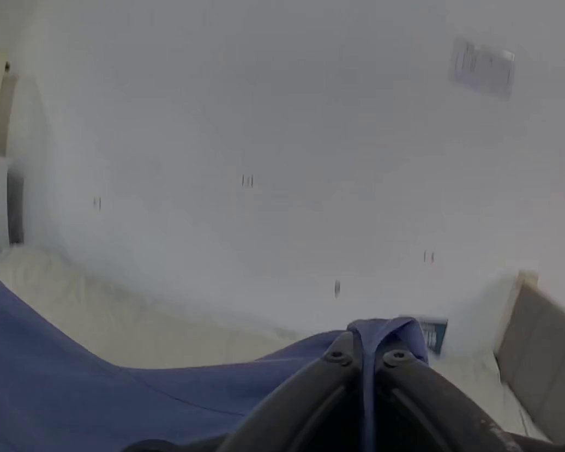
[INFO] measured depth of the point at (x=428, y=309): 36.8 in
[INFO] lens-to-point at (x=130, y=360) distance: 29.2 in
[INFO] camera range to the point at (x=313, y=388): 3.1 in
